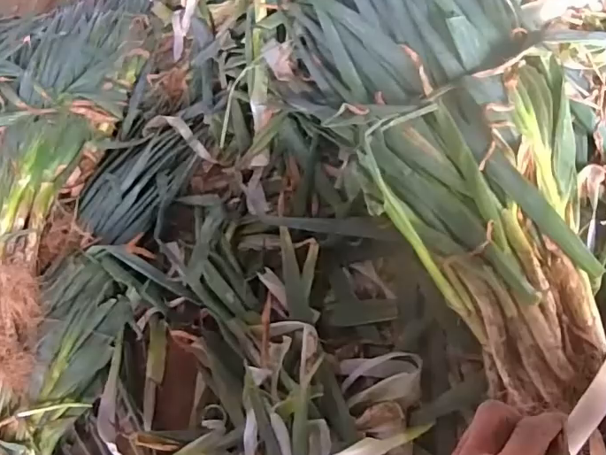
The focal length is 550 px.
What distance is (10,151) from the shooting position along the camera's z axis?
126.1 cm

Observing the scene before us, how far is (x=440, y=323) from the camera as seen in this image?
2.671 ft

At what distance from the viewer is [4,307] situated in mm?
1118

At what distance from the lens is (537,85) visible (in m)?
0.765

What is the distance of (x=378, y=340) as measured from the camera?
0.858m

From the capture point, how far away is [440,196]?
0.787 meters

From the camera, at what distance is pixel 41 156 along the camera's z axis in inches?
50.45

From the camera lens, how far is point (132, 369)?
1098 millimetres

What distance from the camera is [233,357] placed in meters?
0.937

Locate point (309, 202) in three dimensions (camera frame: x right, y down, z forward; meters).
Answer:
(0.011, -0.045, 1.006)
